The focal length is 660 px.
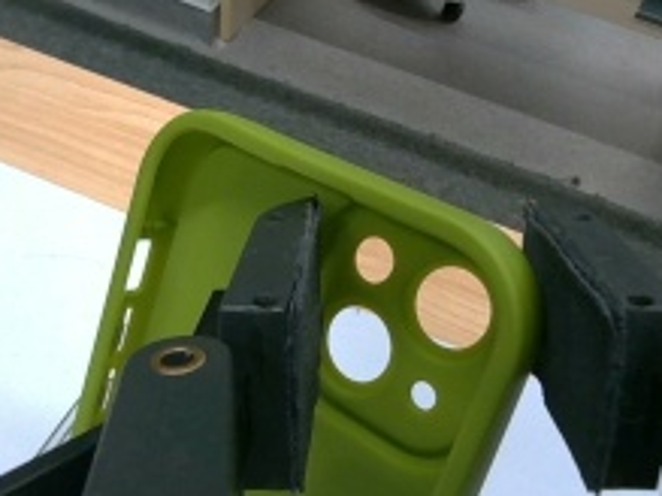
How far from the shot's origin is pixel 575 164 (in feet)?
4.654

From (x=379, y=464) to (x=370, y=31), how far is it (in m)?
1.630

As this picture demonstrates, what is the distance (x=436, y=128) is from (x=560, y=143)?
11.66 inches

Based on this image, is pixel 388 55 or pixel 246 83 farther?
pixel 388 55

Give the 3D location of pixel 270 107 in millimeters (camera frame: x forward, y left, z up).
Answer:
(1381, 126, 298)

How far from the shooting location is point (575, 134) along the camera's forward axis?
1499 mm

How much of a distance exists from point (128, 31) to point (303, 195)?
1502mm

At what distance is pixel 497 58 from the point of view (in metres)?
1.664

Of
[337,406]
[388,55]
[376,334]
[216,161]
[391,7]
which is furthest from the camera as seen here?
[391,7]

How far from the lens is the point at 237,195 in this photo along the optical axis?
143mm

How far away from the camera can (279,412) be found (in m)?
0.077

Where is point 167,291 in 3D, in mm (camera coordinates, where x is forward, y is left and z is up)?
(164, 40, -11)

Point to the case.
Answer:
(391, 455)

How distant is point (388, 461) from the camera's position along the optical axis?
118 mm

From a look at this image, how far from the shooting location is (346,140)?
1.352 m

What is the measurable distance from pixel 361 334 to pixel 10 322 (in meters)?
0.123

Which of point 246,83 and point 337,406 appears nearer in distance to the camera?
point 337,406

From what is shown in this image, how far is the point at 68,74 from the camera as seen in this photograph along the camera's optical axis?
35.8 cm
